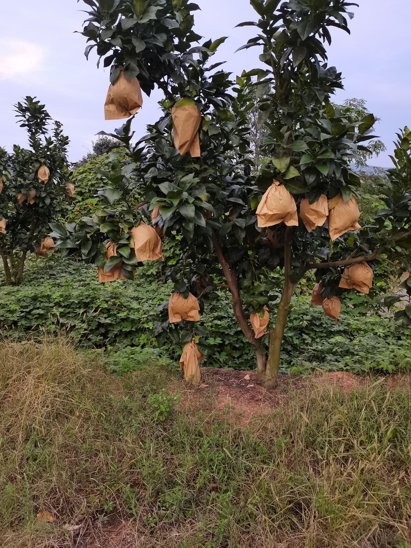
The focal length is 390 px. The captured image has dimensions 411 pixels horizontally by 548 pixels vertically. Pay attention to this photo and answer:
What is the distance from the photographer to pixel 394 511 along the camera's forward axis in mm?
1676

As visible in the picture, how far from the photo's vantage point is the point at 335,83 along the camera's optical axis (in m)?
2.31

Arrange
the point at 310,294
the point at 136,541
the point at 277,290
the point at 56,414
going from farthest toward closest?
the point at 310,294 → the point at 277,290 → the point at 56,414 → the point at 136,541

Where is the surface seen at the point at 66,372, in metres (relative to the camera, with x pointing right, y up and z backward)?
(-0.99, -0.69, -2.78)

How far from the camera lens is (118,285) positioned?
568 cm

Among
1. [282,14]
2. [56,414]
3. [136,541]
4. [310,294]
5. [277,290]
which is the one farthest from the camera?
[310,294]

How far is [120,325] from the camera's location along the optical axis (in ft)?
14.3

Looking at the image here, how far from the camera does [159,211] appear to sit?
81.0 inches

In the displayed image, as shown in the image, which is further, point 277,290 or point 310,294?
point 310,294

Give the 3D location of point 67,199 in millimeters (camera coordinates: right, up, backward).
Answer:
(-2607, 1412, -7422)

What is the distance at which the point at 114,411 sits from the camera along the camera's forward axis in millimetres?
2453

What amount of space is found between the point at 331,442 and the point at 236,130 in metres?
1.89

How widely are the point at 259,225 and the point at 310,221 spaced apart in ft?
1.09

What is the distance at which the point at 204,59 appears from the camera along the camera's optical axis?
2258mm

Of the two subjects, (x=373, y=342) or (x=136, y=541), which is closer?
(x=136, y=541)

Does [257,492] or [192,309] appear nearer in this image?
[257,492]

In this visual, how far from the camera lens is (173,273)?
2.80 m

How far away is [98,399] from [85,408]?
143 mm

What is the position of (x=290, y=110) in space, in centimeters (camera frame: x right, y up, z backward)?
(48, 92, -221)

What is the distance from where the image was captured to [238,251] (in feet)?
8.73

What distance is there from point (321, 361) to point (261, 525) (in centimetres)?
231

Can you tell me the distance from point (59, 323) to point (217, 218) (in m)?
2.26

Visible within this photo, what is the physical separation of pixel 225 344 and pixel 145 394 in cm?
153
